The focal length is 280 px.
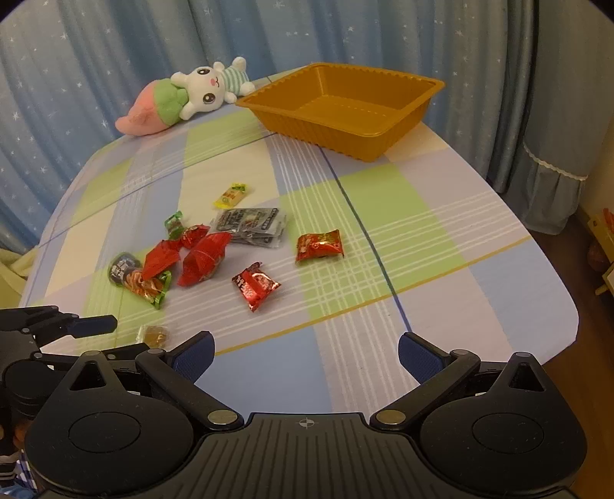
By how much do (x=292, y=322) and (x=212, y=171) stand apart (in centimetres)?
29.3

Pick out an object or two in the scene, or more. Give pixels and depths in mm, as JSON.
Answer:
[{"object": "tray", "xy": [345, 111], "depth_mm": 442}, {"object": "candy", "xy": [154, 335], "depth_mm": 244}]

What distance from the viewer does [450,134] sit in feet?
3.667

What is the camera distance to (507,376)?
0.064 m

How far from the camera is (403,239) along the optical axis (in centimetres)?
26.4

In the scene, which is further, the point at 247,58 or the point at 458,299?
the point at 247,58

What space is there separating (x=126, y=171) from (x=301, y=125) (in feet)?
1.341

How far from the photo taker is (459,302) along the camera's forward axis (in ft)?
0.700

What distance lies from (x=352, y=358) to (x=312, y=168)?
9.88 inches

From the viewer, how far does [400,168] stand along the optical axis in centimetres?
32.8

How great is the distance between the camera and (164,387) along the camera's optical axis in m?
0.066

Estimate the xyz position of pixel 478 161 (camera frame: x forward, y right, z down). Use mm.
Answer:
(1146, 833, -502)

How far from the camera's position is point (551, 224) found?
0.981 m

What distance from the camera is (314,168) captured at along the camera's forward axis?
0.361 metres

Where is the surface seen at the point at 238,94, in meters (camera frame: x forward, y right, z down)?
(0.594, -0.162, -0.413)

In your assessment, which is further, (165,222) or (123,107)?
(123,107)

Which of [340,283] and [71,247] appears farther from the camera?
[71,247]
